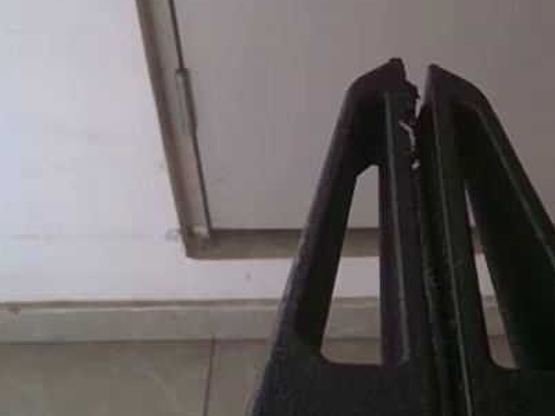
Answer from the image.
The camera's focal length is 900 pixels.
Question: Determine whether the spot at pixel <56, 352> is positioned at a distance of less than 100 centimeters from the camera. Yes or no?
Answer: No.

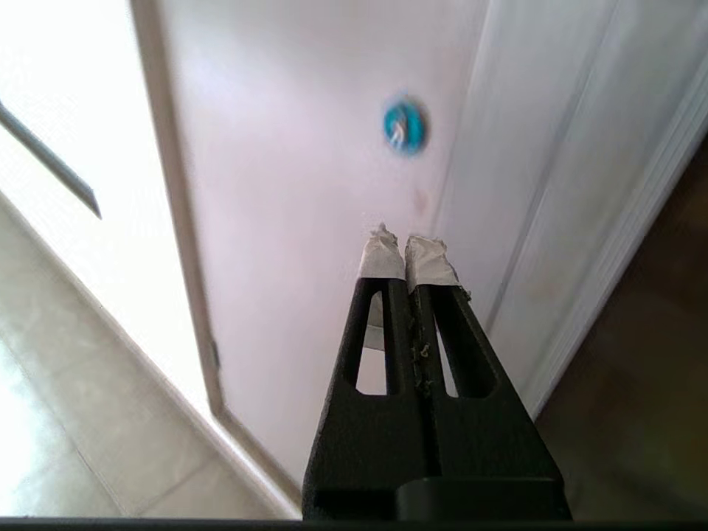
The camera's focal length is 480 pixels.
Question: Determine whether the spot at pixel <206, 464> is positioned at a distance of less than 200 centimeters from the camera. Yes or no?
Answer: Yes.

